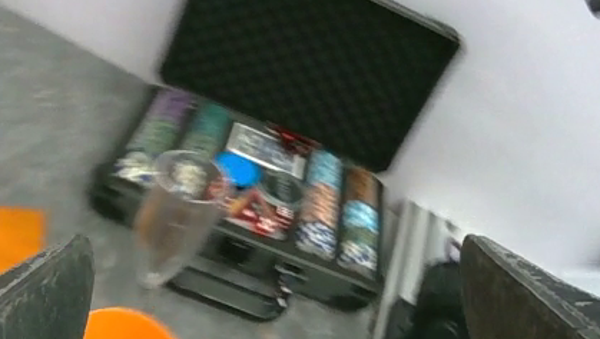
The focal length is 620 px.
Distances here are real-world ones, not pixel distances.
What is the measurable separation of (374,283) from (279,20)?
1.083 feet

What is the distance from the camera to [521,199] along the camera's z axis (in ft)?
2.847

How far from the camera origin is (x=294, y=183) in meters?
0.736

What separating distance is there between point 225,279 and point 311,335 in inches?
4.31

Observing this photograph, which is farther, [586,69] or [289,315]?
[586,69]

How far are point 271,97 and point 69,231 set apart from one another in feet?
1.000

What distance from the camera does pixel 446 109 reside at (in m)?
0.829

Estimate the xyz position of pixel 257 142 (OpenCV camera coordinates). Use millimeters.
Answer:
(-54, -34, 768)

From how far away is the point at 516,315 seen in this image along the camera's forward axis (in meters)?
0.113

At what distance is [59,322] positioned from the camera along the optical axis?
0.123 metres

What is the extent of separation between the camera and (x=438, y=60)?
75.3 cm

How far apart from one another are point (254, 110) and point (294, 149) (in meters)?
0.075

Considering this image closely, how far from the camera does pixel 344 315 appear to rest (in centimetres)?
69.1

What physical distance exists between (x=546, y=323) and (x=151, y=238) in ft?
1.293

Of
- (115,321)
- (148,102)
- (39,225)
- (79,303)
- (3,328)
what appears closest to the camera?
(3,328)

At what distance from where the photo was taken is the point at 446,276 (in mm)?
595

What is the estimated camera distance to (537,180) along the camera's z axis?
848mm

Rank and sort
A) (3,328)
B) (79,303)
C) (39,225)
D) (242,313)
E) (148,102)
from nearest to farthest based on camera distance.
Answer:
(3,328) < (79,303) < (39,225) < (242,313) < (148,102)

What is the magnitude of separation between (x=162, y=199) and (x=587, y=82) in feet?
1.887

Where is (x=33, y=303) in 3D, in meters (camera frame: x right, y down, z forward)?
(-0.048, 0.024, 0.111)

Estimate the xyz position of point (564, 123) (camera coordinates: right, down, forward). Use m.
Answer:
(0.339, -0.059, 0.799)

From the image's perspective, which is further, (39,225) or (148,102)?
(148,102)
